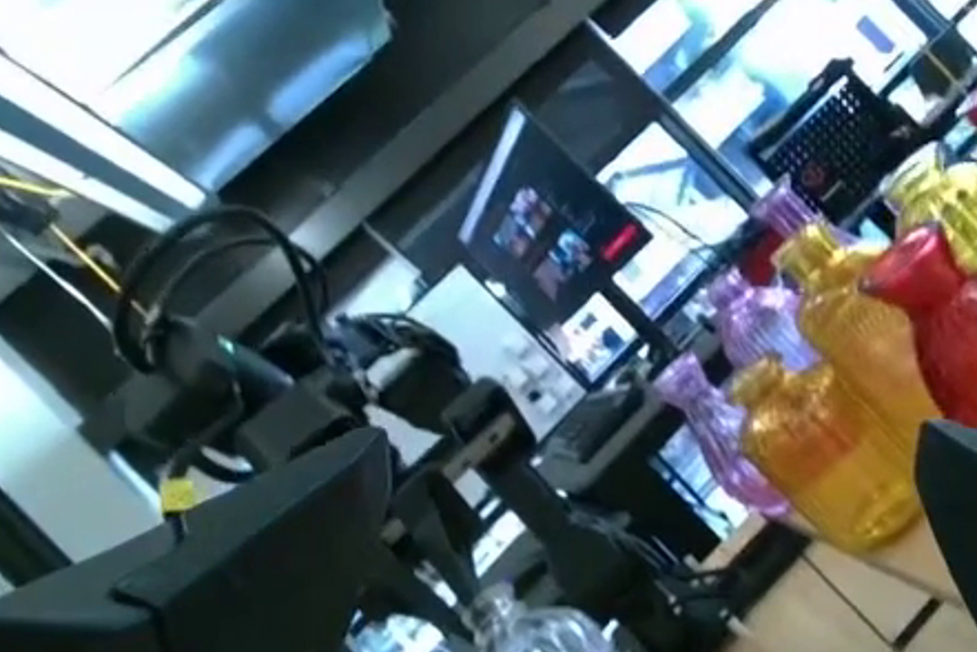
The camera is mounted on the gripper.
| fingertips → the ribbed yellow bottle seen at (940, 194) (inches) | 11.6 |
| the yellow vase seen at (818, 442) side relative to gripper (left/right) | right |
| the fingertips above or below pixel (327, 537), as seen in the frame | above |
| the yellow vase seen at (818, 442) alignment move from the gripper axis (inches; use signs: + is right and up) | [3.7, -4.1] |
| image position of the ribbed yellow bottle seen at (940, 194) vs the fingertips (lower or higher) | higher |
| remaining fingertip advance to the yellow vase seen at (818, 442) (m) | 0.191 |
